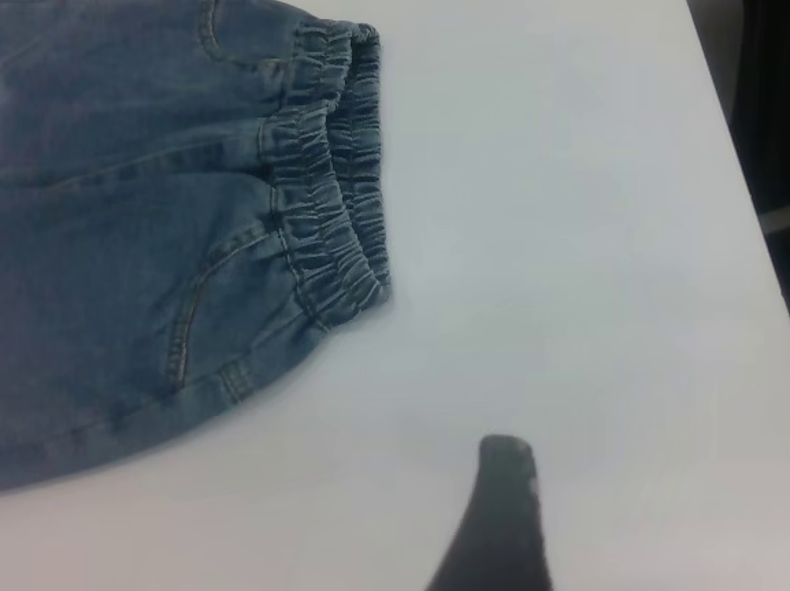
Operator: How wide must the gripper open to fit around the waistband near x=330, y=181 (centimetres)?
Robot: ~6.6 cm
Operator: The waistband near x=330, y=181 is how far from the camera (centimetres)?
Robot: ~50.5 cm
